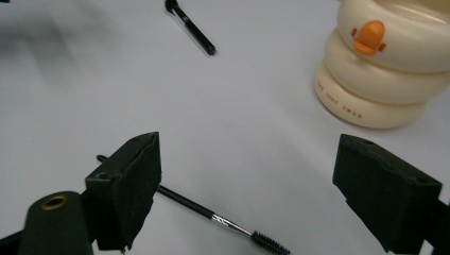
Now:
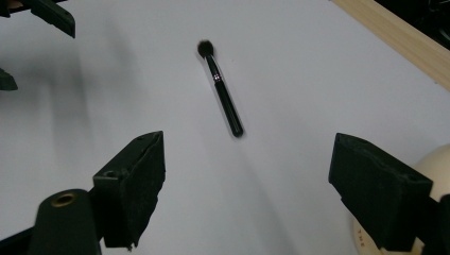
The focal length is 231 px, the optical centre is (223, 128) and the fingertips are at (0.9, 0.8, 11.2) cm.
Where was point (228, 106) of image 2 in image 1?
[199, 35]
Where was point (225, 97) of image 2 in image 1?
[196, 30]
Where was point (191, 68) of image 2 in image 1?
[161, 19]
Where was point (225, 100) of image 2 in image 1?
[196, 31]
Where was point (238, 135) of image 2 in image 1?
[211, 51]
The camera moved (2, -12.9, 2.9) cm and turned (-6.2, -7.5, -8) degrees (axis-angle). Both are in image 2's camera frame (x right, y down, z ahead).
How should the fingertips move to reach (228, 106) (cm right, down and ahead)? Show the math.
In image 1: (199, 35)
Lens distortion: small
Without the rotation = (199, 35) rotated by (6.2, 7.5, 8) degrees = (244, 4)
Shift in y = 4 - 106 = -102 px
Pixels from centre = 4 - 128 = -124 px
Depth = (focal length * move down - pixels from centre * move ahead) / shift = (231 * (-12.9) - (-124) * 2.9) / (-102) = (-2979.9 - (-359.6)) / (-102) = -2620.3 / (-102) = 25.7 cm
Right of the camera = (x - centre x) * depth / focal length = (228 - 223) * 25.7 / 231 = 0.6 cm
Down from the camera = (y - centre y) * depth / focal length = (106 - 128) * 25.7 / 231 = -2.4 cm
From the fingertips = (right, down, depth) - fingertips = (0.6, -2.4, 25.7) - (0.9, 0.8, 11.2) = (-0.3, -3.2, 14.5) cm
Is that point where the fingertips would close? no
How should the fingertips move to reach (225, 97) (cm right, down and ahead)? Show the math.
In image 1: (196, 30)
Lens distortion: small
Without the rotation = (196, 30) rotated by (6.2, 7.5, 8) degrees = (242, -2)
Shift in y = -2 - 97 = -99 px
Pixels from centre = -2 - 128 = -130 px
Depth = (focal length * move down - pixels from centre * move ahead) / shift = (231 * (-12.9) - (-130) * 2.9) / (-99) = (-2979.9 - (-377)) / (-99) = -2602.9 / (-99) = 26.3 cm
Right of the camera = (x - centre x) * depth / focal length = (225 - 223) * 26.3 / 231 = 0.2 cm
Down from the camera = (y - centre y) * depth / focal length = (97 - 128) * 26.3 / 231 = -3.5 cm
From the fingertips = (right, down, depth) - fingertips = (0.2, -3.5, 26.3) - (0.9, 0.8, 11.2) = (-0.7, -4.3, 15.1) cm
Is that point where the fingertips would close? no
